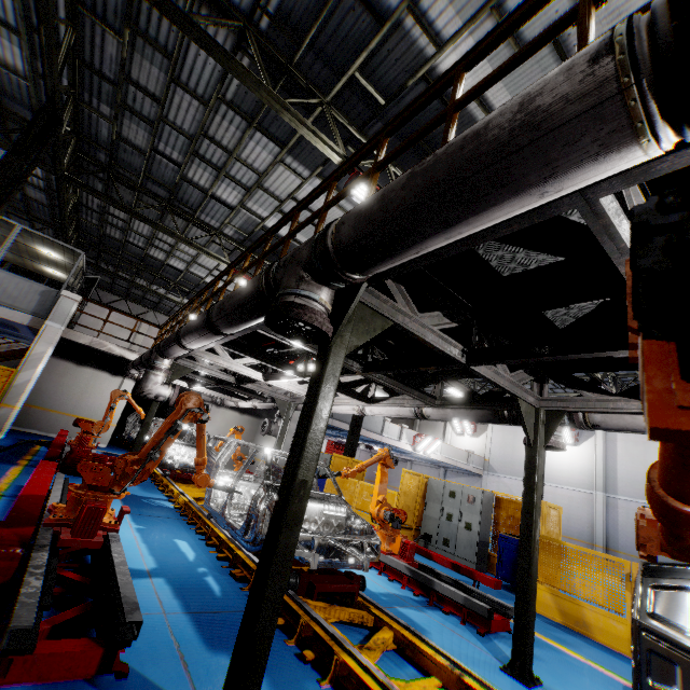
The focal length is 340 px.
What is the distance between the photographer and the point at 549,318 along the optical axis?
4.36 m

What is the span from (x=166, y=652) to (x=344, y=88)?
930cm

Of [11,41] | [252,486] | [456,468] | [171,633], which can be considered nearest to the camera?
[171,633]

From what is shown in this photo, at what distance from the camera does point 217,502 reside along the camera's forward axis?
6.89 meters

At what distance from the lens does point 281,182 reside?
10305 mm

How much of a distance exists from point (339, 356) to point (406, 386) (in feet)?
12.3

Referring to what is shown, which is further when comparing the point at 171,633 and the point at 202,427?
the point at 202,427

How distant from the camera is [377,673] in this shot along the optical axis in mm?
3059

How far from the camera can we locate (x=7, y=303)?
39.9ft

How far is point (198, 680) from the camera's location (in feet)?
9.18

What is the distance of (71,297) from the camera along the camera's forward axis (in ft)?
42.6

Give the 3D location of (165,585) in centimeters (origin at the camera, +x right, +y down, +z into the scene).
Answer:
(-221, 297, 425)

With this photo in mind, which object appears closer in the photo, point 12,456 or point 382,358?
point 382,358

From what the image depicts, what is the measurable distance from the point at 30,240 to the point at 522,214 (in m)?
18.2

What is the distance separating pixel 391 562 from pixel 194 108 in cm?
1143

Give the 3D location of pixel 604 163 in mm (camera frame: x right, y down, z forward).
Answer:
(1033, -724, 1375)

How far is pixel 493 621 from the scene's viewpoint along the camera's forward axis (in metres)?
5.38

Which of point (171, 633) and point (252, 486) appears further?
point (252, 486)

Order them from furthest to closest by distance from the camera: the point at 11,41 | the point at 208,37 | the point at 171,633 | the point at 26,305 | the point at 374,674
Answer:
the point at 26,305, the point at 11,41, the point at 208,37, the point at 171,633, the point at 374,674

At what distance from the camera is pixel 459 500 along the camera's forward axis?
10.8 metres

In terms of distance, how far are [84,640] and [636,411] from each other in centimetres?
612

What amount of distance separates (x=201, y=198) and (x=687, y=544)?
13.7m

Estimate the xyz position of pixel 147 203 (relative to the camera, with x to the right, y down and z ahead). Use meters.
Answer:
(-7.45, -5.34, 12.99)
